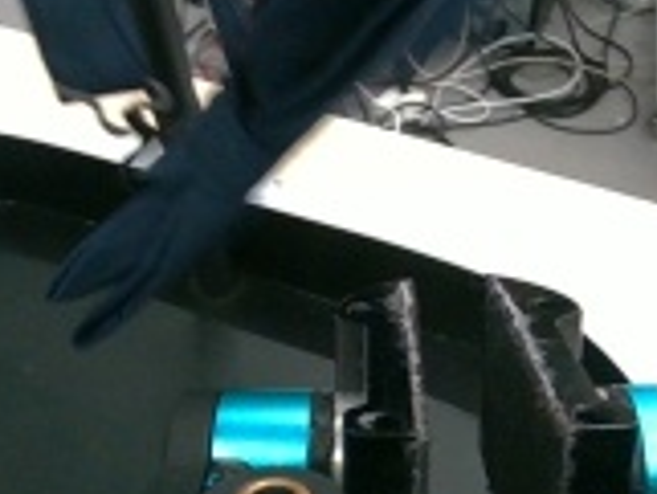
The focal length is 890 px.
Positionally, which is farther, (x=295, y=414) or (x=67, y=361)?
(x=67, y=361)

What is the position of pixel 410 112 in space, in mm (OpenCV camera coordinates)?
(142, -230, 1555)

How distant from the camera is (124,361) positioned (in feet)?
0.854

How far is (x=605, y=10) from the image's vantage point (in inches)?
71.60

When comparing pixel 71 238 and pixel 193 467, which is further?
pixel 71 238

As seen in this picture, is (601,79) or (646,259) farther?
(601,79)

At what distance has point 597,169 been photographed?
4.705 ft

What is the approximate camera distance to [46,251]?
29.6 cm

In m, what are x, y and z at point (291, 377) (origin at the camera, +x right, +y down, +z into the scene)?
(-0.010, 0.038, 0.253)

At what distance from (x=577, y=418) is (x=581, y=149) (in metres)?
1.464

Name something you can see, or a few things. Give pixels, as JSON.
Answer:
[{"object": "dark blue cloth", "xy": [271, 124]}]

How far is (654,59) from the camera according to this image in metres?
1.670

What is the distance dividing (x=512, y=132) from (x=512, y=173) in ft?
3.924

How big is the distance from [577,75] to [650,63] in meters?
0.154

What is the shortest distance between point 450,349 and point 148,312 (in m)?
0.093

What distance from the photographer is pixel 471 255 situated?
1.025 ft

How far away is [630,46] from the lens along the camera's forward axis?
1.708m

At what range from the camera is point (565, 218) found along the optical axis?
12.99 inches
